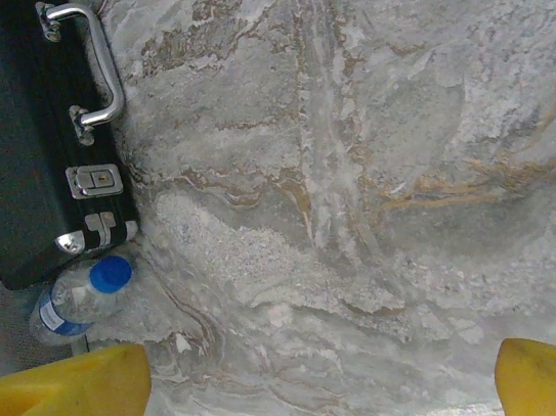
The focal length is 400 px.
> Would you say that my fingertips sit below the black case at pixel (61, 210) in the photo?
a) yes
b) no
a
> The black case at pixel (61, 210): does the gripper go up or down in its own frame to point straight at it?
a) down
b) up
a
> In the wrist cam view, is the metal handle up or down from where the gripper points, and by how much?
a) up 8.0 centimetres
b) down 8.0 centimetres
a
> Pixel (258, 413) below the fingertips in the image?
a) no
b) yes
b
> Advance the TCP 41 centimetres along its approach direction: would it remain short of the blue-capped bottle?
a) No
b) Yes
a
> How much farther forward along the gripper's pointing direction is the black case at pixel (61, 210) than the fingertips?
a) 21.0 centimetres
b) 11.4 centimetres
a
